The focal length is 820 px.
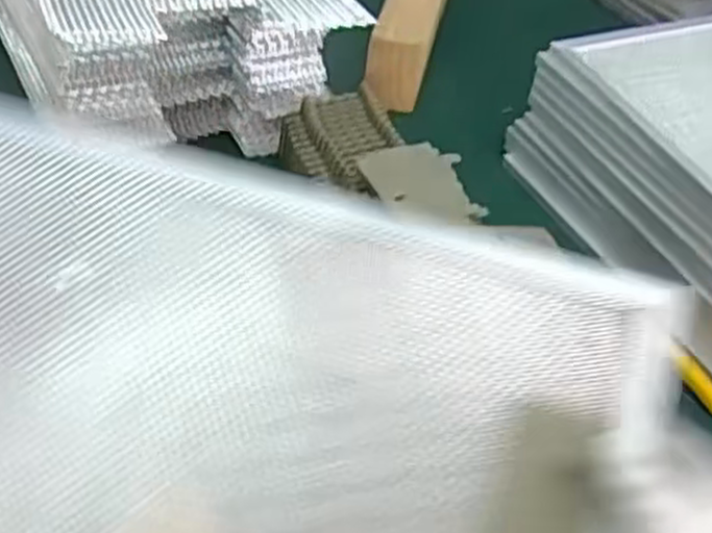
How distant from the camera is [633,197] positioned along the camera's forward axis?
59.7 cm

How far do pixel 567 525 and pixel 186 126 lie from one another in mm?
480

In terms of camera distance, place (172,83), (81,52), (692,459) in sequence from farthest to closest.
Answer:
(172,83) → (81,52) → (692,459)

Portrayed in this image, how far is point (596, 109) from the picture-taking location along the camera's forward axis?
0.624 meters

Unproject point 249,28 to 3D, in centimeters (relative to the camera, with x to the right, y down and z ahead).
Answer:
(-7.8, -17.3, 60.6)

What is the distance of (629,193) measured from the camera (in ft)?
1.969

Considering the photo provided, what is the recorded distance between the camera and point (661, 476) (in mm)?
308

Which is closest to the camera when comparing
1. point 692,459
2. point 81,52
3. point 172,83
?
point 692,459

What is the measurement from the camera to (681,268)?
567 mm

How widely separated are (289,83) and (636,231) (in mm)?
276

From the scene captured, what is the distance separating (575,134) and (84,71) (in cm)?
35.8

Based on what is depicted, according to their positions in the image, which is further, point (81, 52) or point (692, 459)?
point (81, 52)

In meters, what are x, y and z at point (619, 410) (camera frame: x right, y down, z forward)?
(0.103, 0.057, 0.328)

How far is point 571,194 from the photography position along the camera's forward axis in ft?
2.084

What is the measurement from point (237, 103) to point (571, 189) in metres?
0.267

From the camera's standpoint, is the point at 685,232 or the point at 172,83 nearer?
the point at 685,232

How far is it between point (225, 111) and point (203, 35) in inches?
2.74

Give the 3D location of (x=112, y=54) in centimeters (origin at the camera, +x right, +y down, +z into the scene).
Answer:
(-16.6, -14.3, 55.4)

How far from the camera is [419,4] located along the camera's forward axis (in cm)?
74.3

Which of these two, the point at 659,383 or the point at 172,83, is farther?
the point at 172,83

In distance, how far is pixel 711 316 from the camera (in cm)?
56.0

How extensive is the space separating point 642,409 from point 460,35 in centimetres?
73.4

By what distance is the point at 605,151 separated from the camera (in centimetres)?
61.7
